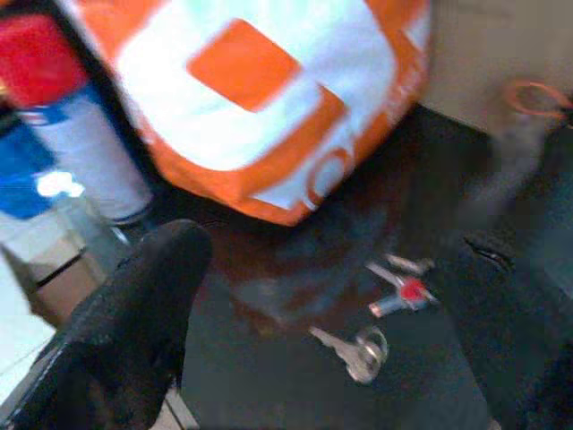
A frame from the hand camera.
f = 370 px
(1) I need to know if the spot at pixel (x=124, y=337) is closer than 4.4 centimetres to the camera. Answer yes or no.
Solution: no
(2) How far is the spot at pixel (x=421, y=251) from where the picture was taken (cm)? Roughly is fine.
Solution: 31 centimetres
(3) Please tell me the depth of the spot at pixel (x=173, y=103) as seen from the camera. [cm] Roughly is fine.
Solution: 25 centimetres
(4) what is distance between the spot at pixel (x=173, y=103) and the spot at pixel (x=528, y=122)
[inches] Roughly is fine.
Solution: 13 inches
